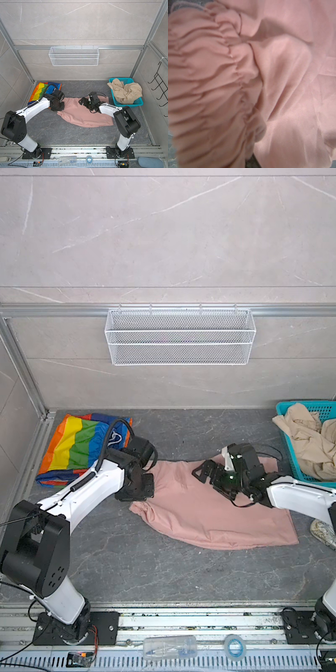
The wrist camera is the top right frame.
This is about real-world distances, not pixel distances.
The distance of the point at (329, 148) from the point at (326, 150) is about 12 mm.
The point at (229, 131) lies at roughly 101 mm from the camera.
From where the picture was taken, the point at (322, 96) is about 214 mm away.
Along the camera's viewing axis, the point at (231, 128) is 103 mm out.
